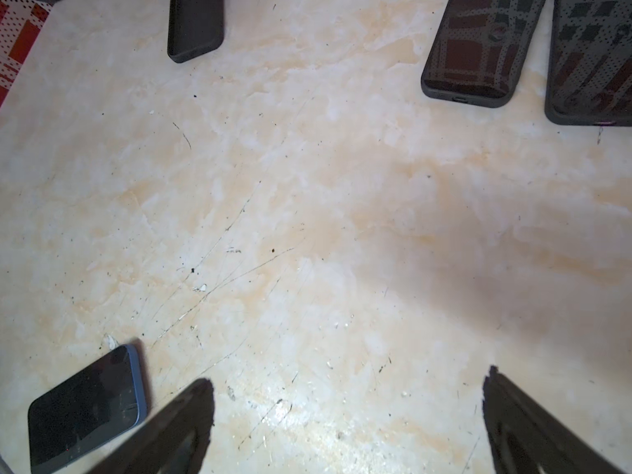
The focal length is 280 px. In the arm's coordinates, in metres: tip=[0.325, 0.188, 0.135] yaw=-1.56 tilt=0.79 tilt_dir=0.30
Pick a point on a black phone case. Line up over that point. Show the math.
Black phone case: at (512, 19)
Where the gripper would land: (390, 359)
Gap right in the picture: about 0.113 m
Gap up in the picture: about 0.246 m
Picture right, in the arm's axes = (cos(yaw), sin(yaw)) = (cos(-1.56), sin(-1.56)) = (0.011, -1.000)
Picture up, in the arm's axes = (-sin(yaw), cos(yaw)) = (1.000, 0.011)
Move = gap right * picture right + gap up * picture up = 0.113 * (0.011, -1.000) + 0.246 * (1.000, 0.011) = (0.247, -0.110) m
Goal = tip + move = (0.325, 0.188) + (0.247, -0.110) = (0.572, 0.078) m
Length of the move = sqrt(0.247^2 + (-0.110)^2) = 0.270 m
Already lined up (within 0.02 m)? 0.270 >= 0.02, so no
